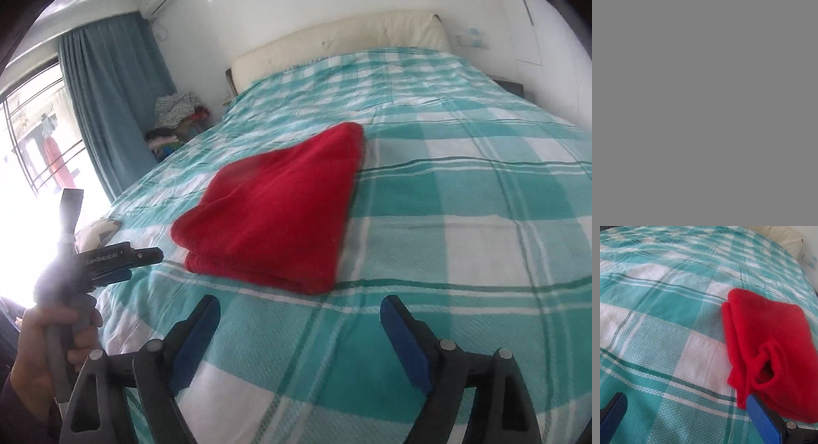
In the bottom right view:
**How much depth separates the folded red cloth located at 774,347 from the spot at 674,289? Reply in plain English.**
Depth difference is 95 mm.

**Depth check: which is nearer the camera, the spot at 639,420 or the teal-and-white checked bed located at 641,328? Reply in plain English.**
The spot at 639,420 is in front.

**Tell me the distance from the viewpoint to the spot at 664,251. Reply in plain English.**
Around 413 mm.

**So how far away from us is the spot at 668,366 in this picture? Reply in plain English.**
160 mm or so.

